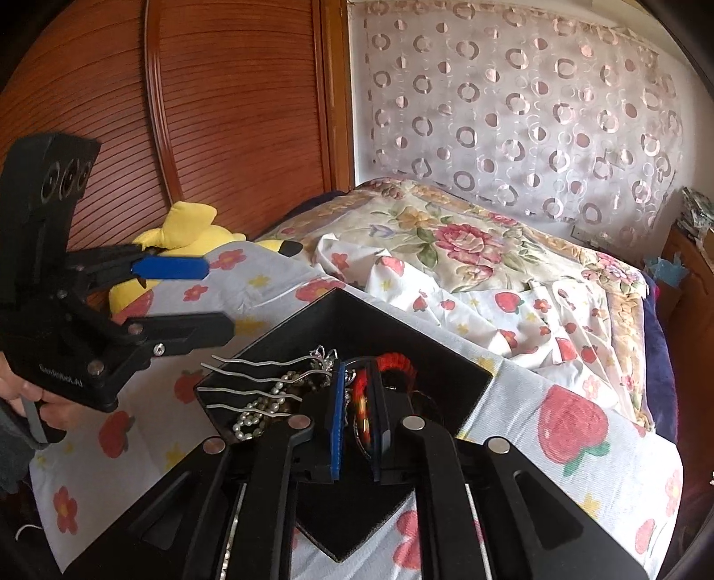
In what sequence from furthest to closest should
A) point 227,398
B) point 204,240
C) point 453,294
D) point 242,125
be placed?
point 242,125
point 453,294
point 204,240
point 227,398

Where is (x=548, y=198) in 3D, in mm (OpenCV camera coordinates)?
(1263, -672, 1381)

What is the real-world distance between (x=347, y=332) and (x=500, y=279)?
679 mm

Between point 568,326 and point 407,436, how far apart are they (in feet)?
2.381

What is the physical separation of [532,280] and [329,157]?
99.1 centimetres

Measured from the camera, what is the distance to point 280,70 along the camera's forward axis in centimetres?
72.3

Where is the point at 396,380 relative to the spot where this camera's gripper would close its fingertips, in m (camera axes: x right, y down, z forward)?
(0.027, 0.017, 0.050)

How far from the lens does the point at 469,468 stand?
65mm

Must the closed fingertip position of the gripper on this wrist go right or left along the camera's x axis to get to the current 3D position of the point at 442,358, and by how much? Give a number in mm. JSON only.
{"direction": "right", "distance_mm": 51}

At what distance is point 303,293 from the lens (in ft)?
0.955

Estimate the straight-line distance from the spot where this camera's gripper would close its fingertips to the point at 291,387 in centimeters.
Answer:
6.7

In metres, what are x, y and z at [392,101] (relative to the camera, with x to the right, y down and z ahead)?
(0.264, -1.449, 1.603)

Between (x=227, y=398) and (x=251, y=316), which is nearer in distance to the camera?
(x=227, y=398)

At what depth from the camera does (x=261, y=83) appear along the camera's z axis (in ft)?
2.296

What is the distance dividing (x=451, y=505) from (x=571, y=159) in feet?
6.339

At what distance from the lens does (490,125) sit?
4.396 ft

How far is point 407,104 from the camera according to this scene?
155.9 centimetres

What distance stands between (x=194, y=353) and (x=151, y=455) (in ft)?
0.367

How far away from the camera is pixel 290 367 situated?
19.1cm

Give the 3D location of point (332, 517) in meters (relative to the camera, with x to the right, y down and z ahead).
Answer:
(-0.014, 0.129, 0.126)

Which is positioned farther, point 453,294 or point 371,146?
point 371,146

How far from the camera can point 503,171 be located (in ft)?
4.860

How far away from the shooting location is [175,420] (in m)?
0.177

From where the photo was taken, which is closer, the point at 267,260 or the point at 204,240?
the point at 267,260

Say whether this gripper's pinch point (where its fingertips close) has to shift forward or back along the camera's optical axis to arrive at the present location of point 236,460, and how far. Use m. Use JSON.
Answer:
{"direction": "back", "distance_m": 0.063}

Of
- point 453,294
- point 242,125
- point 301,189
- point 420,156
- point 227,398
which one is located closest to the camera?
point 227,398

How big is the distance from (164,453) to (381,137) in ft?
7.221
